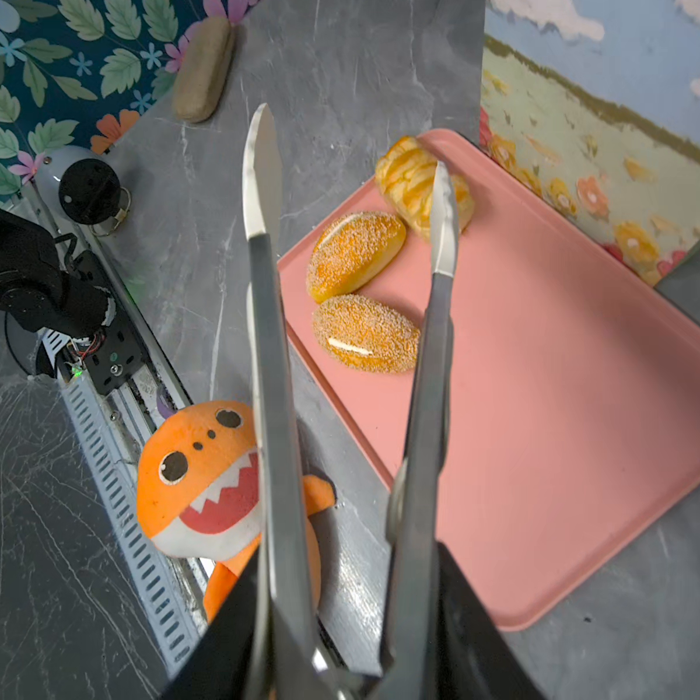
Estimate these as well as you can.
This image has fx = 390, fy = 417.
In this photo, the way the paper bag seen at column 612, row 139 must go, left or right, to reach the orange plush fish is left.
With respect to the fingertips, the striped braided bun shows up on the right side of the frame.
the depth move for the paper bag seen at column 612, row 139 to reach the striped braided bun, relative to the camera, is farther
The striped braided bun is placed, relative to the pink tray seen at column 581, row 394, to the left in this shot.
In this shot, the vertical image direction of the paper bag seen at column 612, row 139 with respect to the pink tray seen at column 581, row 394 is up.
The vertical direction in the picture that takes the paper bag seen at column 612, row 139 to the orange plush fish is down.
